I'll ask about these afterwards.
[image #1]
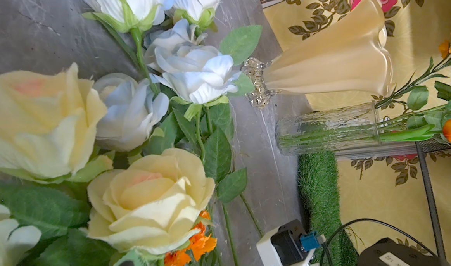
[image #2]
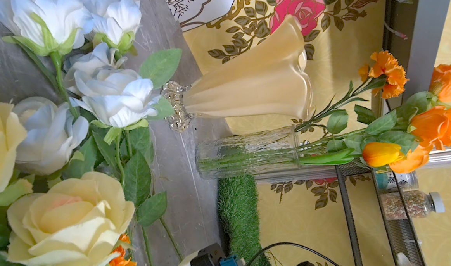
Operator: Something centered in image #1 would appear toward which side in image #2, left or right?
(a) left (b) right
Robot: a
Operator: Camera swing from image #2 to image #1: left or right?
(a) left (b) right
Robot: a
